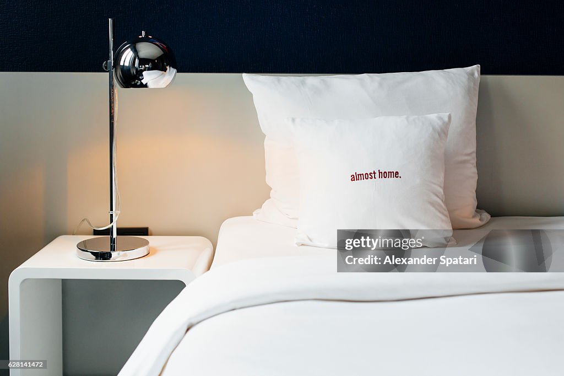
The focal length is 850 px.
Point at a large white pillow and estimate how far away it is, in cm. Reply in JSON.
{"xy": [368, 106], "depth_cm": 248.7}
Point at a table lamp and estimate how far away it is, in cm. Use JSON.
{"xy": [126, 73], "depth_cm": 235.1}
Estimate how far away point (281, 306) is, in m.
1.84
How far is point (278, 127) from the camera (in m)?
2.53
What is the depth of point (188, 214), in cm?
273.7
